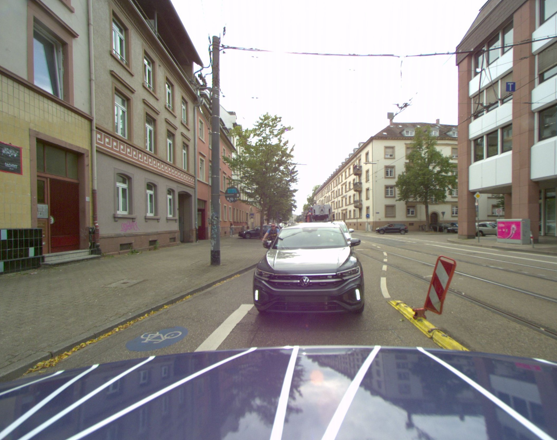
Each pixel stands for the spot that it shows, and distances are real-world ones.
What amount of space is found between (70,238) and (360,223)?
142ft

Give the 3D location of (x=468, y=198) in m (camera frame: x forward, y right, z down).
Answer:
(18.01, 15.24, -1.68)

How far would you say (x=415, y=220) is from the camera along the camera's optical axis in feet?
122

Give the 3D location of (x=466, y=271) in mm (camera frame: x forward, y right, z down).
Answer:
(7228, 6105, 1675)

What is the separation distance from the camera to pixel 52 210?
26.6 ft

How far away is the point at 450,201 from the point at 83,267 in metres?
45.0

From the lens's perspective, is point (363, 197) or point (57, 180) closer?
point (57, 180)

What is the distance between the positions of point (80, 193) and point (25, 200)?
6.14ft

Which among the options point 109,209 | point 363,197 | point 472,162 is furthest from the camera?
point 363,197

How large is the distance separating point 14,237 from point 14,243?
149 millimetres

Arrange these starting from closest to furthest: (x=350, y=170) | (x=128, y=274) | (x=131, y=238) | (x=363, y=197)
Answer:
(x=128, y=274)
(x=131, y=238)
(x=363, y=197)
(x=350, y=170)

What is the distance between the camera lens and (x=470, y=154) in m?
18.0

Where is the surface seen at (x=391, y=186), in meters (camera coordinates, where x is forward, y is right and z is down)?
(37.54, 18.42, -5.39)

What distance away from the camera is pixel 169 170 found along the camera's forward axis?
15268mm

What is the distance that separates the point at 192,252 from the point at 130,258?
339 cm

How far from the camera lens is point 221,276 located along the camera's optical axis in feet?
24.9

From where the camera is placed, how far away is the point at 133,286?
641 cm

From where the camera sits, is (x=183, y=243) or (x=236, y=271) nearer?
(x=236, y=271)

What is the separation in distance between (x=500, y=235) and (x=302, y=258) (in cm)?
1727

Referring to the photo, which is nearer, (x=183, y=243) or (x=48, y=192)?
(x=48, y=192)

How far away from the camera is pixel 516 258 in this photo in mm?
9704

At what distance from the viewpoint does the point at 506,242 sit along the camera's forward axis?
13955 mm

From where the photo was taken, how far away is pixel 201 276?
759 centimetres
